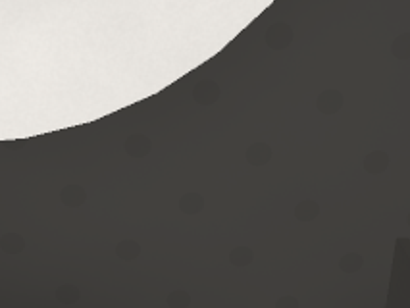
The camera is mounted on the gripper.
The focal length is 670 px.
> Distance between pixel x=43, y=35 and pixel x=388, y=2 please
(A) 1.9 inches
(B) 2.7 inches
B
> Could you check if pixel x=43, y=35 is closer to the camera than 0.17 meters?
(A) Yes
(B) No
A
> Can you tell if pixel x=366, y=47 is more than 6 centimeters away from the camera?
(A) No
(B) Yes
B
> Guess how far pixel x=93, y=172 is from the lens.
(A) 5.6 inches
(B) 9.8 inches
A
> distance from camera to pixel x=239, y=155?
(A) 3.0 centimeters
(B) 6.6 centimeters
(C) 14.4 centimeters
C
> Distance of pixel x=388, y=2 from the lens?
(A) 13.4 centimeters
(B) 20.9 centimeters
A
